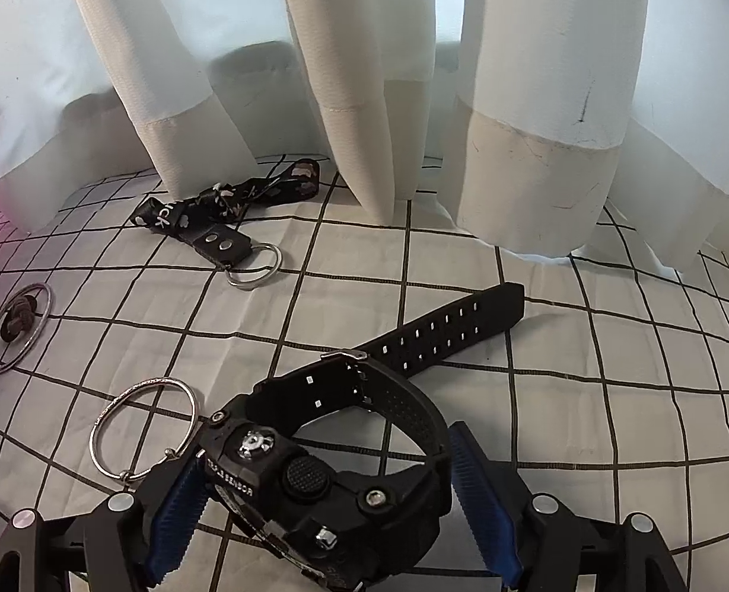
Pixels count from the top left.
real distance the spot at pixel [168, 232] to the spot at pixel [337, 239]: 4.0 in
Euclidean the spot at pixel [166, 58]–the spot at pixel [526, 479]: 9.4 in
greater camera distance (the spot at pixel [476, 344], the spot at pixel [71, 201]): the spot at pixel [71, 201]
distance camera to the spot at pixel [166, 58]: 5.2 in
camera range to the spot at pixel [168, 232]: 7.5 in
